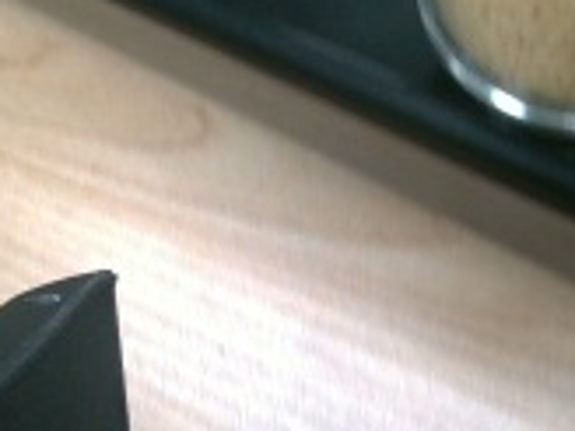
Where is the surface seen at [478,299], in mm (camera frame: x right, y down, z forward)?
(32, 14, 123)

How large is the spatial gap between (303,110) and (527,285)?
5.6 cm

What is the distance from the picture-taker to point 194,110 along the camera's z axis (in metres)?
0.154

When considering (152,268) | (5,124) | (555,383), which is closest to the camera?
(555,383)

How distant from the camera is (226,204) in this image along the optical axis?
0.140 m

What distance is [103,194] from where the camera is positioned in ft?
0.475

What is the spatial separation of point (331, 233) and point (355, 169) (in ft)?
0.047

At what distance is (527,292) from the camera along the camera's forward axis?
0.123 meters

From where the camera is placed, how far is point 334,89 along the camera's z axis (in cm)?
13.7

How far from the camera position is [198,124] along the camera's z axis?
15.2 centimetres

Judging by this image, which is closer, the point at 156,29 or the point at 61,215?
the point at 61,215

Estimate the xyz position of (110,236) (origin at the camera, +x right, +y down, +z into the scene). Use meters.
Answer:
(-0.031, 0.004, 0.139)

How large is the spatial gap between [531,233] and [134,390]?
0.233ft

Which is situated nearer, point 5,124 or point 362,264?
point 362,264

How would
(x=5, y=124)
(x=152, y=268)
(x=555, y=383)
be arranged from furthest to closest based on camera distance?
(x=5, y=124), (x=152, y=268), (x=555, y=383)

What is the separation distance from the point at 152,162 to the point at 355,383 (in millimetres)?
59

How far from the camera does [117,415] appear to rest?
90 mm

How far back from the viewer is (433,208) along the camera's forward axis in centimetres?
13.5

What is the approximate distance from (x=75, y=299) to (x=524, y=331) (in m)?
0.071

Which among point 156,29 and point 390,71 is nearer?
point 390,71

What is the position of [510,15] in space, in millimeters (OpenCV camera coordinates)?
(33, -29, 111)

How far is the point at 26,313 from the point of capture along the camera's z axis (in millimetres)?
81

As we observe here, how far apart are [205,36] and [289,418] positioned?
0.086 meters
